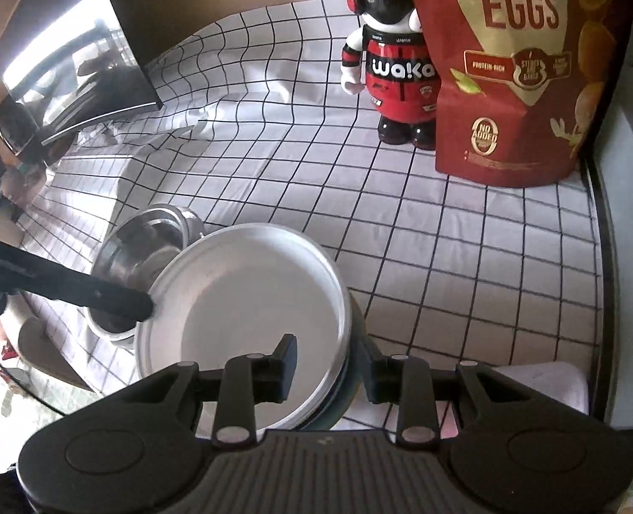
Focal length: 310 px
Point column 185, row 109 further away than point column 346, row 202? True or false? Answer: true
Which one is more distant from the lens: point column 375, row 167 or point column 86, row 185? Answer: point column 86, row 185
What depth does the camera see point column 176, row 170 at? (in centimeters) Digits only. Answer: 47.9
